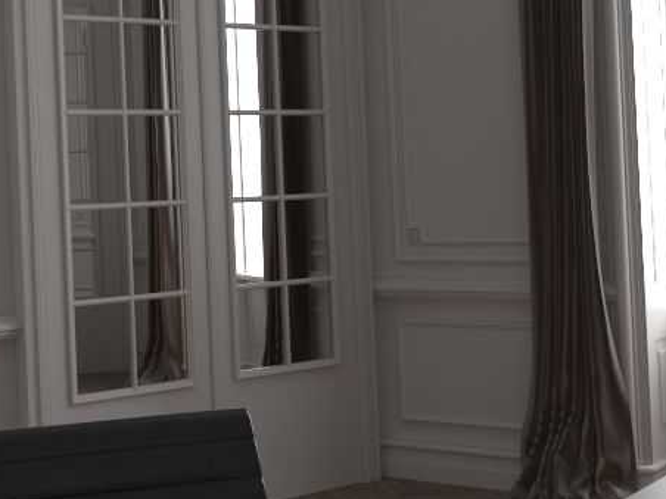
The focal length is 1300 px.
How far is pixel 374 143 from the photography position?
17.8 feet

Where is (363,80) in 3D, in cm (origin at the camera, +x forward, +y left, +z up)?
(531, -12, 69)

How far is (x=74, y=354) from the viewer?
4.50 m

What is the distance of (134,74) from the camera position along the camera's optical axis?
4.65 meters

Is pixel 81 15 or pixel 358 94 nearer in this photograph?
pixel 81 15

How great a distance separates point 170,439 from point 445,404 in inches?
144

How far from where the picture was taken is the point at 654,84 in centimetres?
492

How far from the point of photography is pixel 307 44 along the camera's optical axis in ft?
16.9

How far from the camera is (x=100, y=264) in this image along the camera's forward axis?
457 cm

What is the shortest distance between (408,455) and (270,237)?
1095mm

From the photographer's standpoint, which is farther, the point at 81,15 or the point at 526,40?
the point at 526,40

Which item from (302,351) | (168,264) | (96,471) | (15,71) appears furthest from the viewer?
(302,351)

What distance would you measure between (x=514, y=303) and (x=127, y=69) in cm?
174

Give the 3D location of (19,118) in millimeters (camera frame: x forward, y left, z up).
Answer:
(4331, 1057, 442)

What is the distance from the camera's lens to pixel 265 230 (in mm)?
5040

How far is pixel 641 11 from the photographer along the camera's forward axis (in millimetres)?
4844

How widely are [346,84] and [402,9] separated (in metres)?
0.39

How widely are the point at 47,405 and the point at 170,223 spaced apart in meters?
0.80

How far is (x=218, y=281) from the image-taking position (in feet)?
16.1

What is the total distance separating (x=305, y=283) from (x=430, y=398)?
27.9 inches

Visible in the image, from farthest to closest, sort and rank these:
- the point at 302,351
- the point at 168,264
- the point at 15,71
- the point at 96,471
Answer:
1. the point at 302,351
2. the point at 168,264
3. the point at 15,71
4. the point at 96,471

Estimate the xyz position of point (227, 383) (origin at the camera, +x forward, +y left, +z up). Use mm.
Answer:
(4931, 398, -503)

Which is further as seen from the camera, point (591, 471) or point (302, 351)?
point (302, 351)
